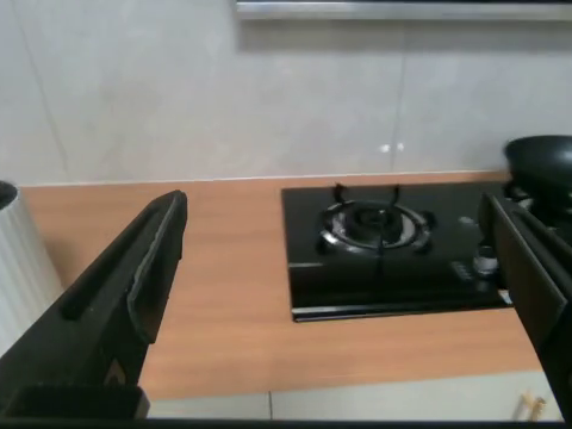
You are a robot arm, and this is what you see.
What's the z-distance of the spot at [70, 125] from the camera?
I'd say 909 mm.
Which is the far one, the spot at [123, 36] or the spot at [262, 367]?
the spot at [123, 36]
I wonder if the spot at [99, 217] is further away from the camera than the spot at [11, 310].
Yes.
